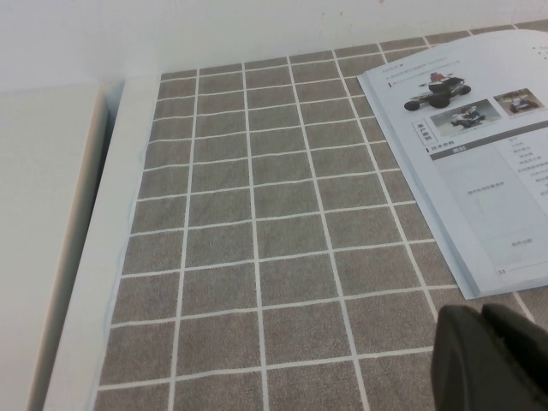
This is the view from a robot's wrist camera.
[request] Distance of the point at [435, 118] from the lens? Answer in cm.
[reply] 43.2 cm
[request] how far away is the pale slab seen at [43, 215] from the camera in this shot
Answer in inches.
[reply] 15.9 in
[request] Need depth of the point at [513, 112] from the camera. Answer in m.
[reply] 0.410 m
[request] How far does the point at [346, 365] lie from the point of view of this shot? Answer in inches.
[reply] 11.0 in
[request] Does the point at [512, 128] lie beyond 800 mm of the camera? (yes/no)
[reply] no
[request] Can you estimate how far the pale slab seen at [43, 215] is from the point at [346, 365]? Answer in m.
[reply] 0.264 m
